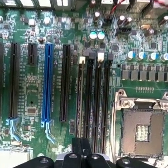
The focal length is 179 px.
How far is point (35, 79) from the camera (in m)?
0.217
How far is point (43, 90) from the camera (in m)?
0.208
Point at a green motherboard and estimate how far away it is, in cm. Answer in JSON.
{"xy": [30, 96], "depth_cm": 21.7}
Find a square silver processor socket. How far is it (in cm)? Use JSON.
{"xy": [144, 132], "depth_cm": 21.3}
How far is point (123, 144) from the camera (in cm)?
21.3
